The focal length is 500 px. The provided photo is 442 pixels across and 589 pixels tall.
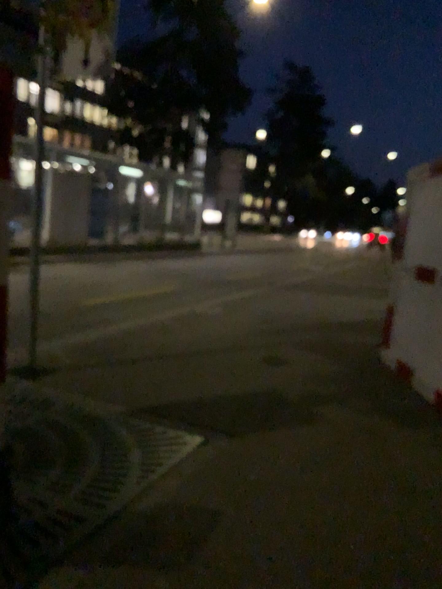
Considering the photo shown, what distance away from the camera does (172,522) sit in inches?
89.3

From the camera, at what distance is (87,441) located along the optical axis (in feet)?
9.88

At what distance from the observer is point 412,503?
261cm

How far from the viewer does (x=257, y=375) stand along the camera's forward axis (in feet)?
15.2

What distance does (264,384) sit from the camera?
14.4ft

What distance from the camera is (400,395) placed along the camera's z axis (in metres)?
4.38

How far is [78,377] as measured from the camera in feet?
13.4

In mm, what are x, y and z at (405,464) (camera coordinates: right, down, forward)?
(1122, 1072, 3039)

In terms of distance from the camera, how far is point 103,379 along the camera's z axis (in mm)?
4090

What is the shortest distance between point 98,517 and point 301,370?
9.77 feet

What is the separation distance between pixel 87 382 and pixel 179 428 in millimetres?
1054

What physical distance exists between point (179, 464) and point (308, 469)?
740 millimetres

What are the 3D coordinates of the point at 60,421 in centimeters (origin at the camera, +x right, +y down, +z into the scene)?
(-103, 85, 321)

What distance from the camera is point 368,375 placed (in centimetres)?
493

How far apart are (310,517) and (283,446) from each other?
0.77m

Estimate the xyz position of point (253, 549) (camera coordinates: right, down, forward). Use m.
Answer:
(0.14, 1.11, 2.13)
